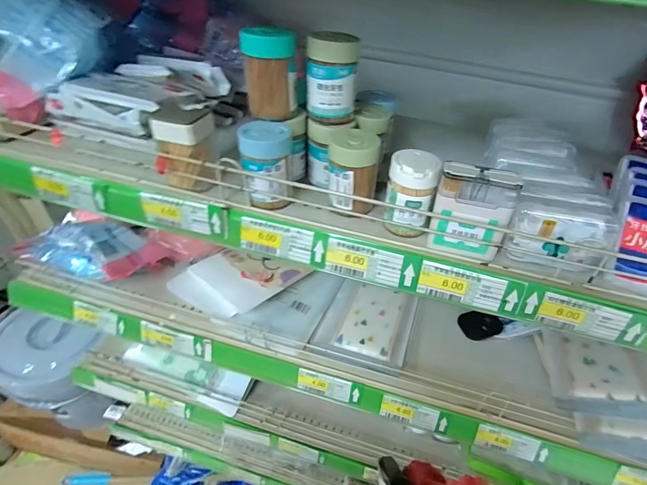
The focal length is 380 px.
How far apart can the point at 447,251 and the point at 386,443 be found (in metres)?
0.524

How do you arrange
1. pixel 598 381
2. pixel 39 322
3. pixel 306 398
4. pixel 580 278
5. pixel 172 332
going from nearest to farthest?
pixel 580 278 < pixel 598 381 < pixel 172 332 < pixel 306 398 < pixel 39 322

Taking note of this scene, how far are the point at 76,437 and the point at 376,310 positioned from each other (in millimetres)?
1288

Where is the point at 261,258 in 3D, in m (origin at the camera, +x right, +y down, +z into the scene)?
(-0.103, 0.027, 0.671)

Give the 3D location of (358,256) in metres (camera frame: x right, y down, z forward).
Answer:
(0.035, 0.014, 0.377)

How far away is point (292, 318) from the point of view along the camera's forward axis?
599mm

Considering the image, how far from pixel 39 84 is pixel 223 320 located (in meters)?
0.374

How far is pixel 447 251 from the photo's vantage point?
1.180 feet

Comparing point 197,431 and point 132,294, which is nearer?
point 132,294

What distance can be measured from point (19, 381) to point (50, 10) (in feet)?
3.747

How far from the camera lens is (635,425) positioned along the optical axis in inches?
16.24

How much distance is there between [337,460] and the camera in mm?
706

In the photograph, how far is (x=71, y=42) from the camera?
49.3 centimetres

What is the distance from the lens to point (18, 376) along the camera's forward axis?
3.970 feet

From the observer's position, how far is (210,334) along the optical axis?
0.601 m

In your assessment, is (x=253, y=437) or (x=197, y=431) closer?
(x=253, y=437)

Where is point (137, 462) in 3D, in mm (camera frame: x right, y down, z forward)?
(-627, 751, 1388)

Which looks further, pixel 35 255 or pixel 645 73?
pixel 35 255

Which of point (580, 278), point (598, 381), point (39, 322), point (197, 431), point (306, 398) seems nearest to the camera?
point (580, 278)

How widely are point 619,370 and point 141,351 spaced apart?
2.730ft

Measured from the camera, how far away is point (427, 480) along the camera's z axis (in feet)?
1.144

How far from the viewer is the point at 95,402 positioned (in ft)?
4.293

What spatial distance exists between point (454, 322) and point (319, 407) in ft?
1.056
